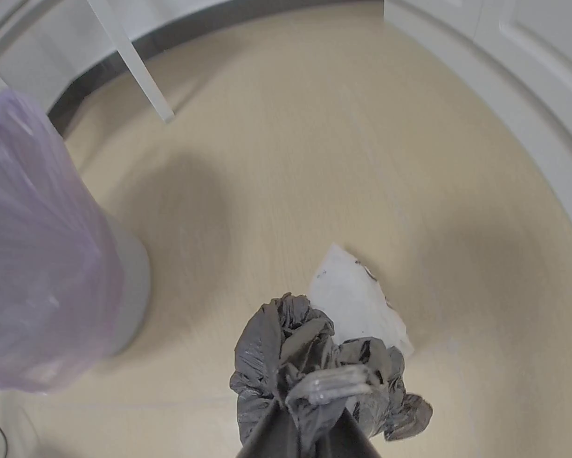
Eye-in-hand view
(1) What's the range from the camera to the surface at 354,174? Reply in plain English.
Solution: The surface at 354,174 sits about 30.2cm away.
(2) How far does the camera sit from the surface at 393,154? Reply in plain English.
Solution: Around 30.7cm.
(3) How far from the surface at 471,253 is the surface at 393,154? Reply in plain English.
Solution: Straight line: 16.4cm.
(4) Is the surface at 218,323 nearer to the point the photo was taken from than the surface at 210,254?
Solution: Yes
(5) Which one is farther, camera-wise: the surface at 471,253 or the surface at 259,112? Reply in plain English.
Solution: The surface at 259,112.
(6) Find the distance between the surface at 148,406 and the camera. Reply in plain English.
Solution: Around 21.2cm.
